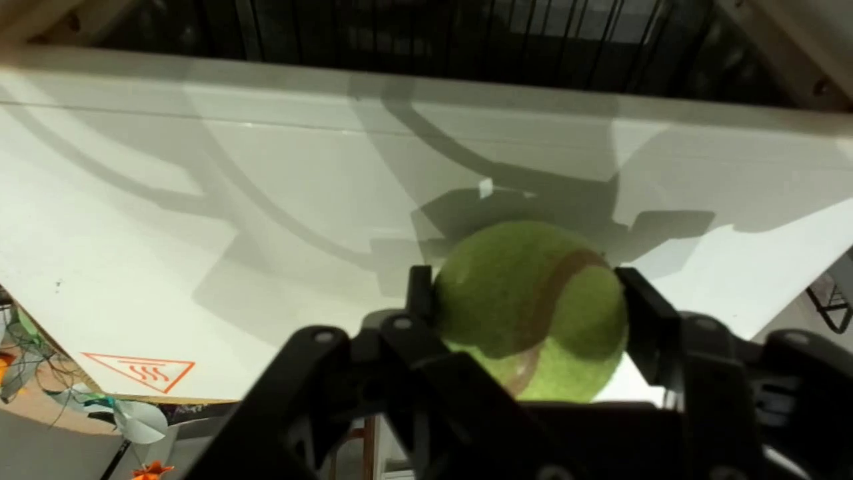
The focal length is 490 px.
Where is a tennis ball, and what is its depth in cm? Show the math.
Pixel: (530, 313)
Endpoints: (456, 245), (615, 369)
Span in pixels = √((615 − 456)² + (369 − 245)²) = 202 px
True span ≈ 6.0 cm
Distance = focal length × true span ÷ span in pixels = 490 × 6.0 ÷ 202 = 14.6 cm
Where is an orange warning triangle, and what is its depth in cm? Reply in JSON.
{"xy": [146, 373], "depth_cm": 25.7}
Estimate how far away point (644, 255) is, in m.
0.190
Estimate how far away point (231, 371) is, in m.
0.253
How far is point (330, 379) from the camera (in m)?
0.108
